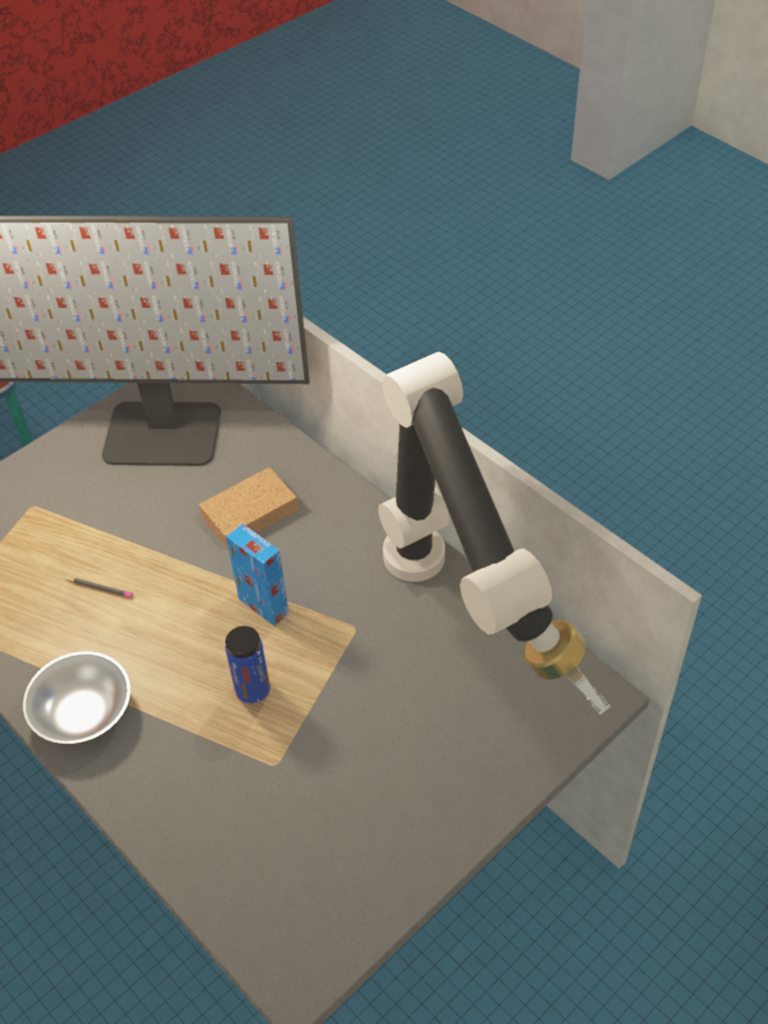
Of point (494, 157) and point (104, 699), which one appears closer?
point (104, 699)

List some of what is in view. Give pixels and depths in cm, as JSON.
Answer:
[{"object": "pencil", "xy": [101, 587], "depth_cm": 219.6}]

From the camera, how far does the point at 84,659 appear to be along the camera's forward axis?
81.38 inches

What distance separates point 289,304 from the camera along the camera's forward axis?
2.17m

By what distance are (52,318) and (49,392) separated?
140.7 centimetres

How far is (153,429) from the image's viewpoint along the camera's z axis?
2.45 m

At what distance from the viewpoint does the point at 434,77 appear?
4619 millimetres

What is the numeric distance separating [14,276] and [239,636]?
2.521 ft

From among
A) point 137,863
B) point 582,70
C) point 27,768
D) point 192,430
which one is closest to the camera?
point 137,863

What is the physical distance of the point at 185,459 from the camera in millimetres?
2392

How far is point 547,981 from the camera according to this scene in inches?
96.20

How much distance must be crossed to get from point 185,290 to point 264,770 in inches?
33.19

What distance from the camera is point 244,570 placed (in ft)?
6.82

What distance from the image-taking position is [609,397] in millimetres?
3496

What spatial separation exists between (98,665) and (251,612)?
0.912 ft

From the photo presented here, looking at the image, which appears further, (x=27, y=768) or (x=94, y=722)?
(x=27, y=768)

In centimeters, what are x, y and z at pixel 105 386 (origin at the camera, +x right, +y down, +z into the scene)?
(-81.5, -36.7, 358.7)

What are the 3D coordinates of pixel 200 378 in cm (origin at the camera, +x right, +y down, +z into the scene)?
(-34.8, -25.3, 232.2)
